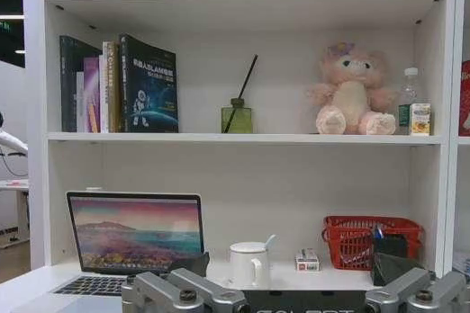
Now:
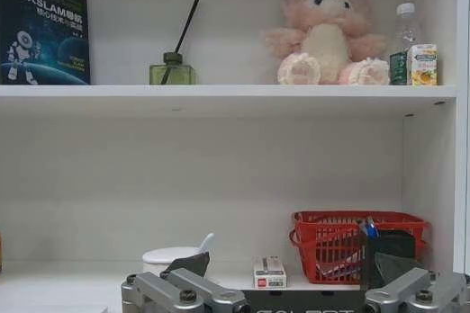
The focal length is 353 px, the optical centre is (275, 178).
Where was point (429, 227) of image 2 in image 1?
[422, 231]
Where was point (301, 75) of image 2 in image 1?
[332, 125]
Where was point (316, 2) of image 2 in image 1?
[344, 64]
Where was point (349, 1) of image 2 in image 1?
[370, 62]
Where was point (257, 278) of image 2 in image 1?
[298, 264]
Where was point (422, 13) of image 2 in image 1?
[424, 72]
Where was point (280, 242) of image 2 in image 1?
[315, 237]
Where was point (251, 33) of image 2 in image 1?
[295, 81]
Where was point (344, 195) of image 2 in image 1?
[363, 204]
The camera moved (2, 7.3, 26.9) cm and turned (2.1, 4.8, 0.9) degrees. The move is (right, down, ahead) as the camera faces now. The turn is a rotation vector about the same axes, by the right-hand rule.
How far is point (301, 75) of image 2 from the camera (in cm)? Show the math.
Same point in image 1: (332, 125)
Lens distortion: small
Corrected for the turn = (332, 125) rotated by (-2.1, -4.8, -0.9) degrees = (301, 138)
Parallax in y = 138 - 75 = 63 px
Pixels from centre = 138 - 178 = -40 px
Depth = (focal length * move down - pixels from centre * move ahead) / parallax = (353 * 7.3 - (-40) * 26.9) / 63 = (2576.9 - (-1076)) / 63 = 3652.9 / 63 = 58.0 cm
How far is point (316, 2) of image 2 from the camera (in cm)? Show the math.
Same point in image 1: (344, 64)
Lens distortion: small
Corrected for the turn = (344, 64) rotated by (-2.1, -4.8, -0.9) degrees = (311, 79)
Parallax in y = 79 - 2 = 77 px
Pixels from centre = 79 - 178 = -99 px
Depth = (focal length * move down - pixels from centre * move ahead) / parallax = (353 * 7.3 - (-99) * 26.9) / 77 = (2576.9 - (-2663.1)) / 77 = 5240 / 77 = 68.1 cm
